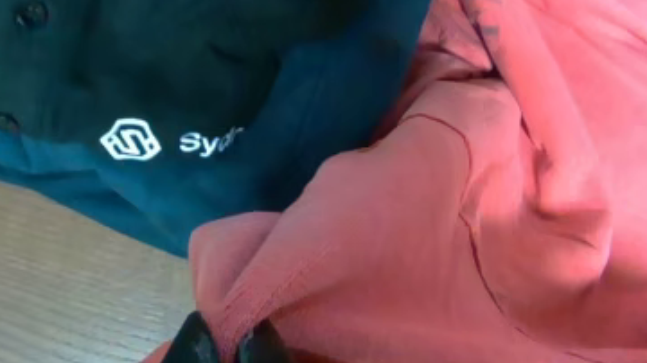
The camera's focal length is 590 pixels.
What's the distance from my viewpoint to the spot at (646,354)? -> ~29.7 centimetres
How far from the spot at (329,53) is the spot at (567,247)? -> ~14.3 centimetres
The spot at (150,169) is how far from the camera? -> ~23.1 centimetres
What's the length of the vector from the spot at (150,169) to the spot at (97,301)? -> ~9.5 centimetres
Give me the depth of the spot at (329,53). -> ~25.6 centimetres
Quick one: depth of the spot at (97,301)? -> ~28.5 centimetres
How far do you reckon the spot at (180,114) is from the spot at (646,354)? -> ~23.7 centimetres
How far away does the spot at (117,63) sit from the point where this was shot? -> ~22.1 centimetres
